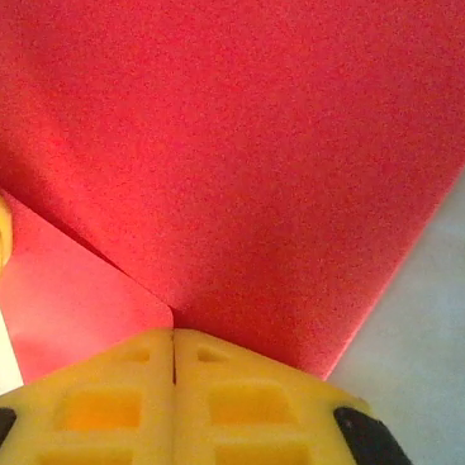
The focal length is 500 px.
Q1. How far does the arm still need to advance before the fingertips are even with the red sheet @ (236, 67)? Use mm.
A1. Something like 7 millimetres.

